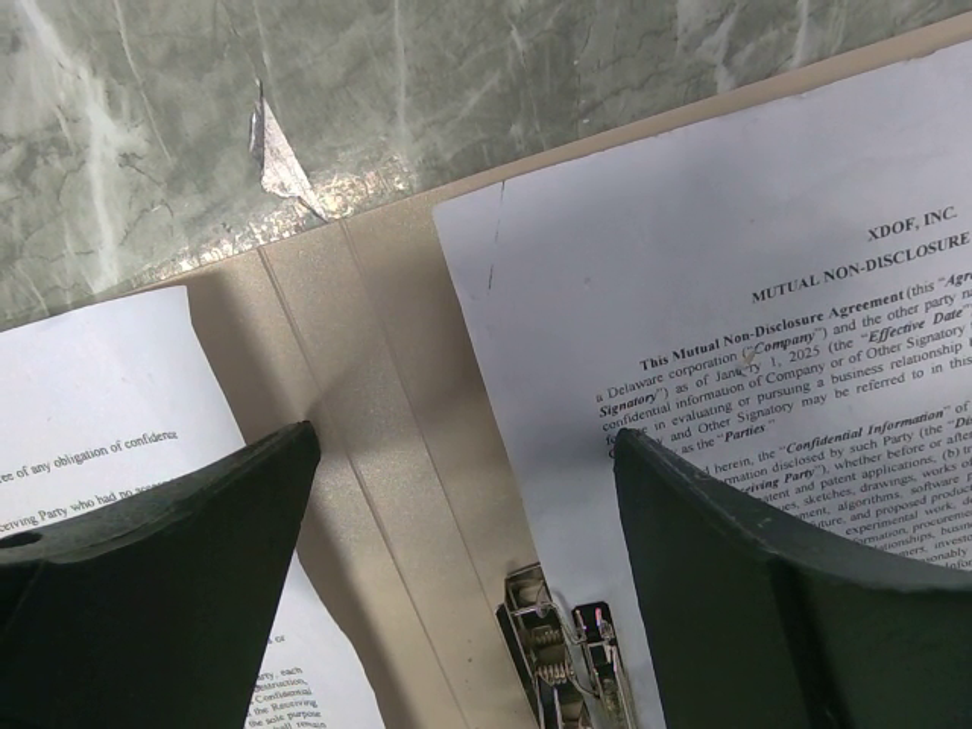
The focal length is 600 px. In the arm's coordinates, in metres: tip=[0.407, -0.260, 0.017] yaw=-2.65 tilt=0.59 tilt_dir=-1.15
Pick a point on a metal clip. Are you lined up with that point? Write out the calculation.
Metal clip: at (568, 664)
Spot straight below the gripper: (460, 433)
Offset right in the picture ≈ 0.032 m
Offset up in the picture ≈ -0.074 m
Picture right, in the arm's axes = (cos(yaw), sin(yaw)) = (cos(-2.65), sin(-2.65)) = (-0.882, -0.472)
Picture up, in the arm's axes = (-sin(yaw), cos(yaw)) = (0.472, -0.882)
Move = offset right × picture right + offset up × picture up = 0.032 × (-0.882, -0.472) + (-0.074) × (0.472, -0.882) = (-0.063, 0.050) m
New position = tip + move = (0.407, -0.260) + (-0.063, 0.050) = (0.344, -0.210) m
Length of the move = √((-0.063)² + 0.050²) = 0.080 m
Lined up (within 0.02 m)? 0.080 ≥ 0.02, so no
